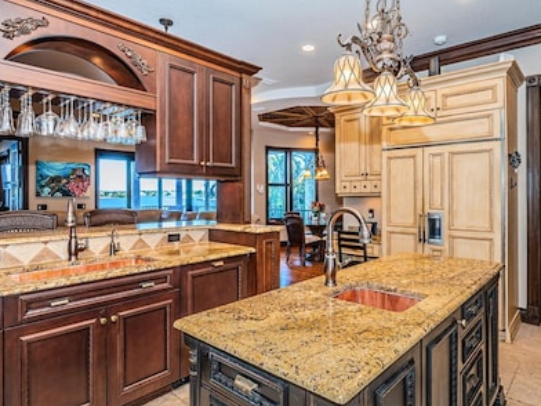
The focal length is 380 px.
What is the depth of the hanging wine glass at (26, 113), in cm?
233.6
